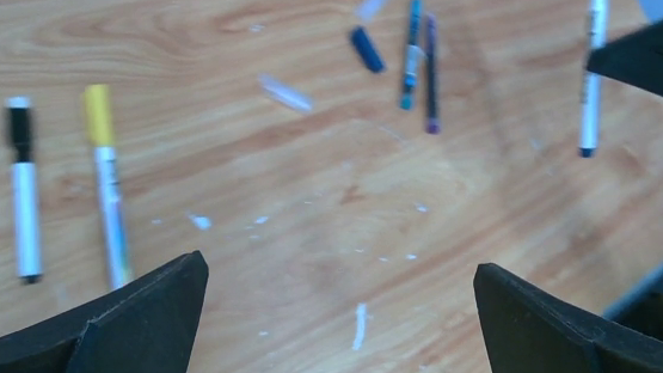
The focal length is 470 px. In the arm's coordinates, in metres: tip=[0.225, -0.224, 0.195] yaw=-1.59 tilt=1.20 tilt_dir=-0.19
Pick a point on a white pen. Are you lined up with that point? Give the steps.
White pen: pixel (18, 105)
Spot straight below the gripper: (228, 309)
Error right in the image ≈ -0.138 m
Error up in the image ≈ 0.109 m
Image right, in the arm's axes = (cos(yaw), sin(yaw)) = (cos(-1.59), sin(-1.59)) = (-0.019, -1.000)
Image up, in the arm's axes = (-sin(yaw), cos(yaw)) = (1.000, -0.019)
Move = error right · image right + error up · image up = -0.138 · (-0.019, -1.000) + 0.109 · (1.000, -0.019) = (0.112, 0.136) m
Goal = tip + move = (0.225, -0.224) + (0.112, 0.136) = (0.337, -0.088) m
Distance to move = √(0.112² + 0.136²) = 0.176 m
Lined up (within 0.02 m)? 0.176 ≥ 0.02, so no
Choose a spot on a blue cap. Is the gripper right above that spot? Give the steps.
Blue cap: pixel (361, 42)
Spot straight below the gripper: (228, 309)
Error right in the image ≈ 0.087 m
Error up in the image ≈ 0.224 m
Image right, in the arm's axes = (cos(yaw), sin(yaw)) = (cos(-1.59), sin(-1.59)) = (-0.019, -1.000)
Image up, in the arm's axes = (-sin(yaw), cos(yaw)) = (1.000, -0.019)
Move = error right · image right + error up · image up = 0.087 · (-0.019, -1.000) + 0.224 · (1.000, -0.019) = (0.222, -0.091) m
Goal = tip + move = (0.225, -0.224) + (0.222, -0.091) = (0.447, -0.315) m
Distance to move = √(0.222² + (-0.091)²) = 0.240 m
Lined up (within 0.02 m)? 0.240 ≥ 0.02, so no
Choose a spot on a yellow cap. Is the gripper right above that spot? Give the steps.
Yellow cap: pixel (98, 93)
Spot straight below the gripper: (228, 309)
Error right in the image ≈ -0.098 m
Error up in the image ≈ 0.128 m
Image right, in the arm's axes = (cos(yaw), sin(yaw)) = (cos(-1.59), sin(-1.59)) = (-0.019, -1.000)
Image up, in the arm's axes = (-sin(yaw), cos(yaw)) = (1.000, -0.019)
Move = error right · image right + error up · image up = -0.098 · (-0.019, -1.000) + 0.128 · (1.000, -0.019) = (0.130, 0.096) m
Goal = tip + move = (0.225, -0.224) + (0.130, 0.096) = (0.355, -0.128) m
Distance to move = √(0.130² + 0.096²) = 0.162 m
Lined up (within 0.02 m)? 0.162 ≥ 0.02, so no
